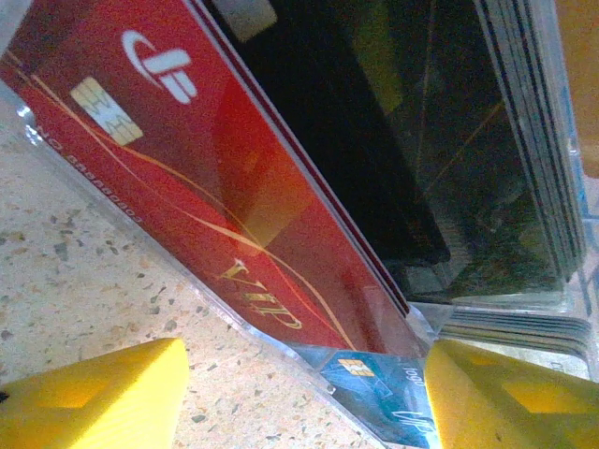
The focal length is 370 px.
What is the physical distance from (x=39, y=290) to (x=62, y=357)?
1.9 cm

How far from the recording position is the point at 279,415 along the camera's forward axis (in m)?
0.136

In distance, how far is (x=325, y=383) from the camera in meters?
0.135

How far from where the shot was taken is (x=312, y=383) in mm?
141

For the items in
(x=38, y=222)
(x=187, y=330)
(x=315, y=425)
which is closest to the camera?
(x=38, y=222)

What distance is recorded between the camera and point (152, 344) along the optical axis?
84 millimetres

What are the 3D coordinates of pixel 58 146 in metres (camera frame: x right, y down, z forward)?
(-0.053, -0.017, 0.079)

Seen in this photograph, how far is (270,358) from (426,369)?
0.186ft

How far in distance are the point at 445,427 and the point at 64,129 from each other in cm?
10.5

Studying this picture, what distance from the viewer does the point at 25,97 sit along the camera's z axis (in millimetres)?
72

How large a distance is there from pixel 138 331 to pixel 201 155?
0.202 ft

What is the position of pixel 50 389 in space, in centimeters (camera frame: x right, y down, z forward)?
(-4.6, 3.1, 6.7)

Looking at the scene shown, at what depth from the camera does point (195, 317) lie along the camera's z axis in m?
0.110

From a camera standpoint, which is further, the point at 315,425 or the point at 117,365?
the point at 315,425

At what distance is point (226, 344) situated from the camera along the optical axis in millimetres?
118

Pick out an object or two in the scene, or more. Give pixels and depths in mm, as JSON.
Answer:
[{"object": "blue card", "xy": [374, 393], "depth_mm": 122}, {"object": "red card", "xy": [196, 186], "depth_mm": 74}]

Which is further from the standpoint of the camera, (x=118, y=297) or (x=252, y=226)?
(x=118, y=297)

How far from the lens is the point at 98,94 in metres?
0.065
